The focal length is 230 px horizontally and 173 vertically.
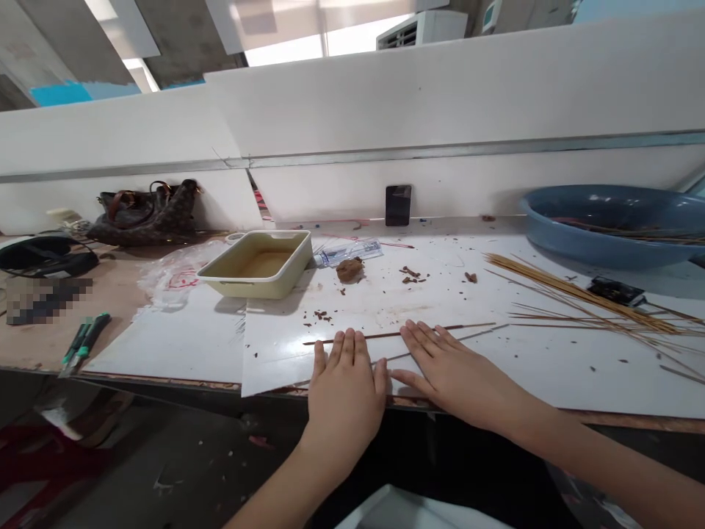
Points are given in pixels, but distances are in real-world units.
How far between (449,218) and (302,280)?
597mm

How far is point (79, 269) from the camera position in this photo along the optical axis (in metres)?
0.691

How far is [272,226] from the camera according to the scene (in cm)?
84.0

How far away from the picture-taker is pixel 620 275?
0.552 meters

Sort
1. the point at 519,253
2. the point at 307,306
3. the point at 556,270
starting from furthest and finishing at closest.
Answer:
the point at 519,253 > the point at 556,270 > the point at 307,306

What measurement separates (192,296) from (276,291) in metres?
0.253

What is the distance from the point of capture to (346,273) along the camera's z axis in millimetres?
509

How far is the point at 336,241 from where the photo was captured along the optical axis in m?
0.704

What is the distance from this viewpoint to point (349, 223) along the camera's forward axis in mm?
829

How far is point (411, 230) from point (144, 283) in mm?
757

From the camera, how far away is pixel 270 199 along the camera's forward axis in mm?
783

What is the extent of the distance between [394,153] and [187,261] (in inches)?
25.18

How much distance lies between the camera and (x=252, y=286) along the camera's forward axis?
44.1 centimetres

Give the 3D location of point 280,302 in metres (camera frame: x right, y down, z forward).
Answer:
(-0.156, 0.109, 0.481)

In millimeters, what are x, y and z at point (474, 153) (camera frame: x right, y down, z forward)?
(311, -378, 596)

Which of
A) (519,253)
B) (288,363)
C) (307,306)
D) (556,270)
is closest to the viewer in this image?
(288,363)

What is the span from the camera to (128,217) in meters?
0.707

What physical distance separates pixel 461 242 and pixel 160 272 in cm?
78.7

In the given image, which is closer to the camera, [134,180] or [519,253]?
[519,253]

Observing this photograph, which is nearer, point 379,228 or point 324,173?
point 324,173

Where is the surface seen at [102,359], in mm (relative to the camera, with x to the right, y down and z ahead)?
(-471, 239, 405)

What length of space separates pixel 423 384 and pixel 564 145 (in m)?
0.784

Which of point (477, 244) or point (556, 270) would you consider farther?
point (477, 244)
